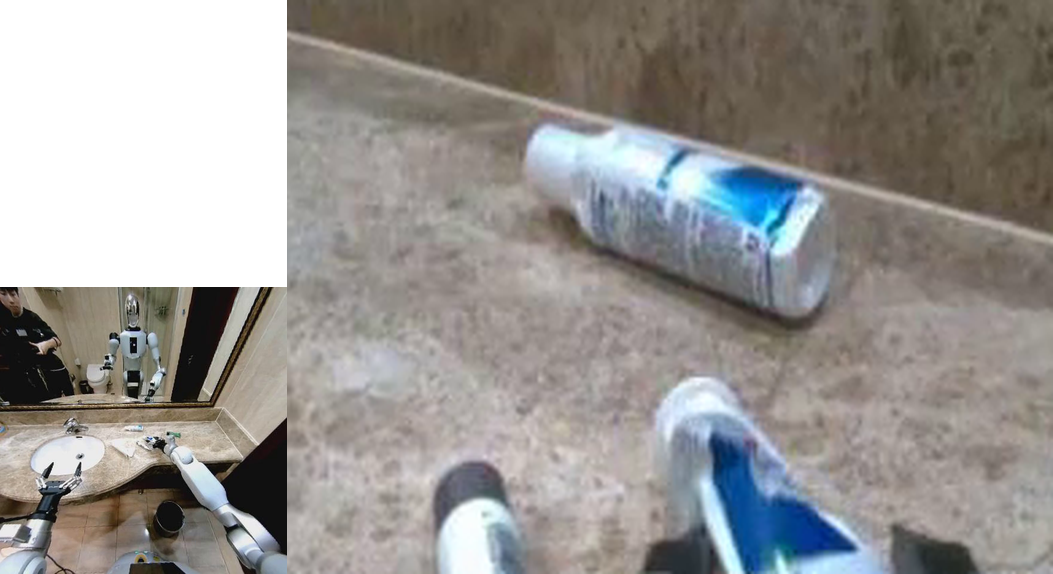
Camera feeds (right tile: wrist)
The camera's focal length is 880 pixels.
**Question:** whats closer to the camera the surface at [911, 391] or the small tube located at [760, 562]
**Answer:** small tube located at [760, 562]

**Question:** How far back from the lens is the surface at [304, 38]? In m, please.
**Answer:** 0.583

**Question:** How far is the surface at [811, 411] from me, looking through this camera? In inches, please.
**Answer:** 11.6

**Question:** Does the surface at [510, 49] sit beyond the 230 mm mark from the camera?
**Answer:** Yes.

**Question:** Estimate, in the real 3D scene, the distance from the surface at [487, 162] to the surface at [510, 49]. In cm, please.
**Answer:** 7.5

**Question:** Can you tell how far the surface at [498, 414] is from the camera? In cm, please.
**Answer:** 30.4

